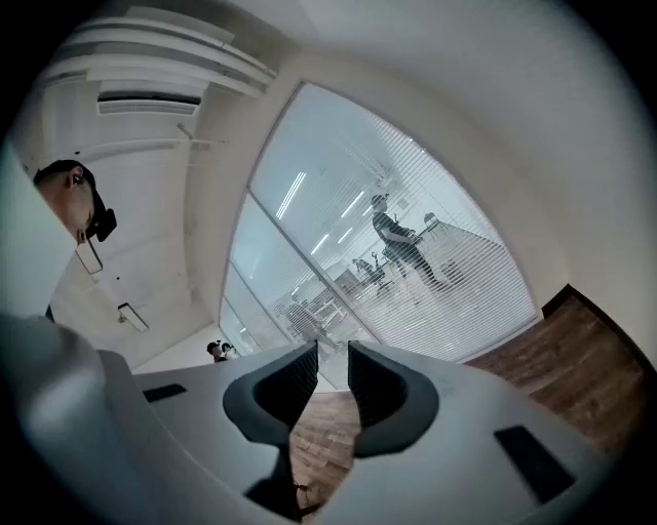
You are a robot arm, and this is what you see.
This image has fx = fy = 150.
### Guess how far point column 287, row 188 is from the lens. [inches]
Looks like 39.8in.

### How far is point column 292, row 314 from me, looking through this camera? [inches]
Estimated at 55.3in.

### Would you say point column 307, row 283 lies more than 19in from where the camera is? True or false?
True

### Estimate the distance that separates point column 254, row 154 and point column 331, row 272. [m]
Best guess: 1.155m.

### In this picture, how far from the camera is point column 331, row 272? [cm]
Roughly 104.0cm from the viewpoint.

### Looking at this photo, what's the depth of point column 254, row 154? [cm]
It's roughly 105.6cm from the lens.

